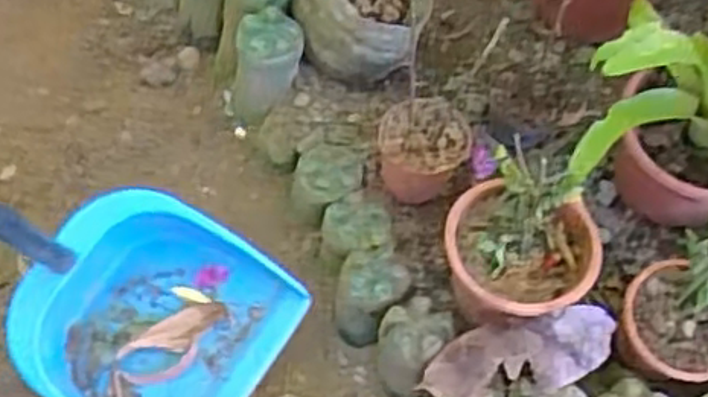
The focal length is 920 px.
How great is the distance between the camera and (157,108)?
1399 millimetres

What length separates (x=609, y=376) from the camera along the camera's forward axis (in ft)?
3.700

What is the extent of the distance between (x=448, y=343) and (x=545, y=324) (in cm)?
11.6

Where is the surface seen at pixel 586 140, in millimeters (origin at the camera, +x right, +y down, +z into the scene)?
(250, -62, 986)

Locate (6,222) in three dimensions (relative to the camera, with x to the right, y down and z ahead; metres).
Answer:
(-0.320, 0.023, 0.848)

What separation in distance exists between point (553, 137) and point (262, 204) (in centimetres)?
40.9

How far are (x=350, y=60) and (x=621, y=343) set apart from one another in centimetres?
51.8

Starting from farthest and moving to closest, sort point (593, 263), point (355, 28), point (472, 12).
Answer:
1. point (472, 12)
2. point (355, 28)
3. point (593, 263)

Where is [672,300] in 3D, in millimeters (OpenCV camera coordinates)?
(372, 119, 1067)

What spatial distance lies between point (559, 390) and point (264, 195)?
1.593 ft

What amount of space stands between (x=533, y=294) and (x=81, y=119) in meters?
0.718

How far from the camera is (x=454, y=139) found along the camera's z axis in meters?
1.180

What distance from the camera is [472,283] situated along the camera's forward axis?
3.443 feet

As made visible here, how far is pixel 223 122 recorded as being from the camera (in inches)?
53.35

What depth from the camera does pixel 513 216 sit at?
1.055 metres

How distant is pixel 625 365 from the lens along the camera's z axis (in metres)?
1.090

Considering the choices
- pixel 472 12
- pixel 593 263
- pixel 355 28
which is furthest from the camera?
pixel 472 12

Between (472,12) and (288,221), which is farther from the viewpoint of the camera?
(472,12)

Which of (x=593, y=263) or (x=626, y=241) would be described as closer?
(x=593, y=263)

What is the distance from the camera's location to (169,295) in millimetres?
1121

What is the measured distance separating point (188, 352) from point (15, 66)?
0.630 metres

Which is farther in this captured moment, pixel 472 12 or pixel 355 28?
pixel 472 12

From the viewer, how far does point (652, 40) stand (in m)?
0.989
